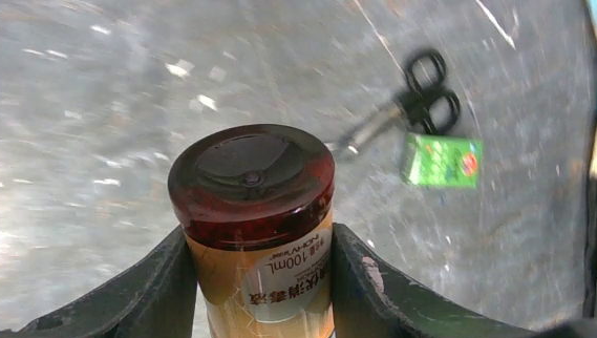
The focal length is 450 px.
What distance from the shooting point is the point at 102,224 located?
0.845 ft

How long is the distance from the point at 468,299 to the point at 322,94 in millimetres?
224

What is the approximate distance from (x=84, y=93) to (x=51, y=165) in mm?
43

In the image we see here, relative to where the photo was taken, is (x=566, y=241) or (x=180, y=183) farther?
(x=566, y=241)

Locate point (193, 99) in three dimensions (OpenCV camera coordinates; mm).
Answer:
(-62, -41, 266)

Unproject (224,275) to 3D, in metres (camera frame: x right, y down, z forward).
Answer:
(-0.020, 0.028, 0.120)

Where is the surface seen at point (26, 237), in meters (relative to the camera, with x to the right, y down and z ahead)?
(-0.152, 0.038, 0.242)

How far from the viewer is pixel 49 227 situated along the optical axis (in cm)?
24.6

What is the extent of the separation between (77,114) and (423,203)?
0.248 metres

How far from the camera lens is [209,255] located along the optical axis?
118 millimetres

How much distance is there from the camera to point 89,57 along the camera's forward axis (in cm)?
23.9

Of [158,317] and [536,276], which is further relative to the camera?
[536,276]

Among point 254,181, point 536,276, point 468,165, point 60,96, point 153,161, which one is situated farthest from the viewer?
point 536,276

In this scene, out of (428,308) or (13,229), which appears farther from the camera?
(13,229)

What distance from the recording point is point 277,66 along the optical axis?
11.14 inches

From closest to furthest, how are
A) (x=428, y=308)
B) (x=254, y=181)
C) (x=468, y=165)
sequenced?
1. (x=428, y=308)
2. (x=254, y=181)
3. (x=468, y=165)

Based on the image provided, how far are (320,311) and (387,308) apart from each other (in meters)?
0.056

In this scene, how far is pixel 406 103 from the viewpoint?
32.3cm

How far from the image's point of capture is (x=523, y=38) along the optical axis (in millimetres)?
360

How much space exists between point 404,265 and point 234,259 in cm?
26.4

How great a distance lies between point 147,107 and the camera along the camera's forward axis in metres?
0.256

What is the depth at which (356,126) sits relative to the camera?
12.36 inches

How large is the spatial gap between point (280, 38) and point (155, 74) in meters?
0.079
